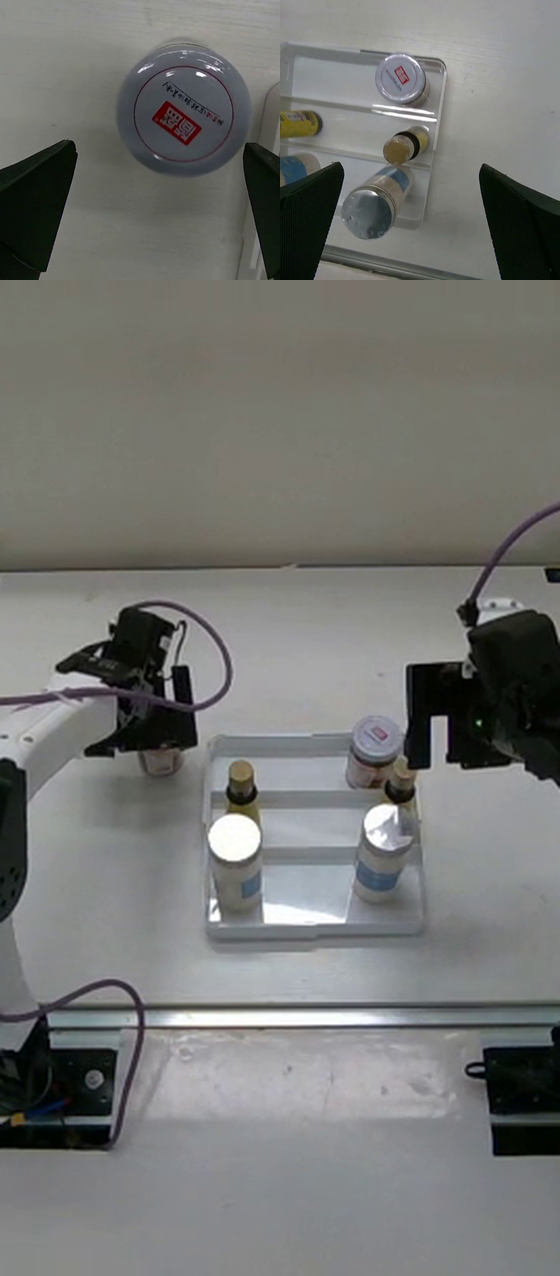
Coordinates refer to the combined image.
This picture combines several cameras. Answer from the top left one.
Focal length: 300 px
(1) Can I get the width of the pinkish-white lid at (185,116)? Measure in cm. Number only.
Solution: 6.0
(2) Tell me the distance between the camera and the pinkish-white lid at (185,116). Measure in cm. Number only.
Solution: 13.4
